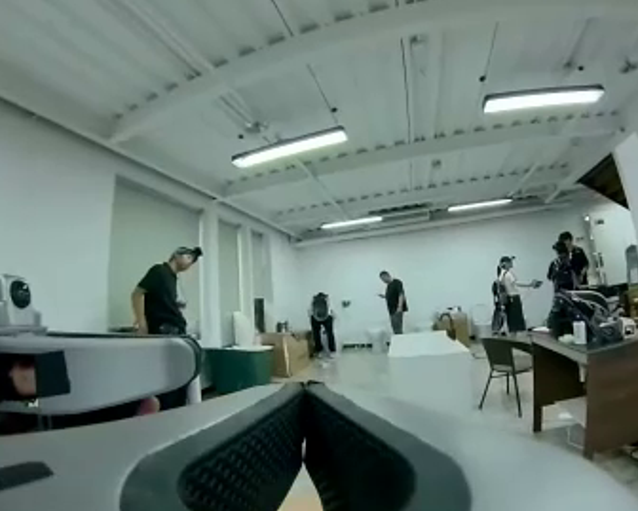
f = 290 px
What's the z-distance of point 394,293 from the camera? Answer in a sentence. Looking through the camera, point 394,293 is about 15.7 ft away.
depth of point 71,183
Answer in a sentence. The z-distance from the camera to point 71,183 is 6.5 ft.
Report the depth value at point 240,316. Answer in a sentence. The image puts point 240,316 at a depth of 14.5 ft.
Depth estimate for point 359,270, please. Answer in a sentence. From where the picture was taken, point 359,270 is about 16.8 ft away.
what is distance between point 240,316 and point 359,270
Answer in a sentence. Point 359,270 lies at a distance from point 240,316 of about 7.3 ft.
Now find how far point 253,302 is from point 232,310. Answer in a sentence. The real-world distance between point 232,310 and point 253,302 is approximately 1.5 ft.
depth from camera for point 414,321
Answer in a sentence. Along the camera's viewing axis, point 414,321 is 16.1 ft out.
